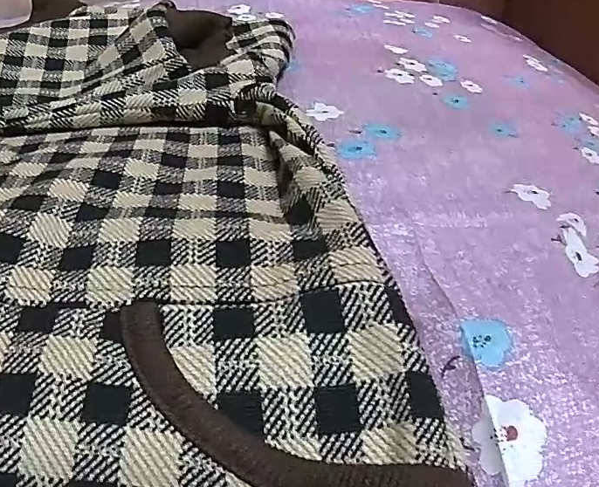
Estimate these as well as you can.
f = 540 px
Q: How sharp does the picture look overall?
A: It looks a little soft and grainy, though the fabric patterns are still clear.
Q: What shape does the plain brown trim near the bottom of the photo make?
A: It makes a curved, sweeping arc.
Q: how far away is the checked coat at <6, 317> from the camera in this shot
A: 5.6in
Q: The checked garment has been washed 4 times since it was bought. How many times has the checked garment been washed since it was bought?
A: 4 times
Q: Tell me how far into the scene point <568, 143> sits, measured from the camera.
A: 13.2in
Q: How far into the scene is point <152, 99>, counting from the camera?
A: 10.8in
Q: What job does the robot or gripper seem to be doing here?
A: It may be folding or arranging a garment laid out on a bed-like surface, though the photo doesn't confirm it.
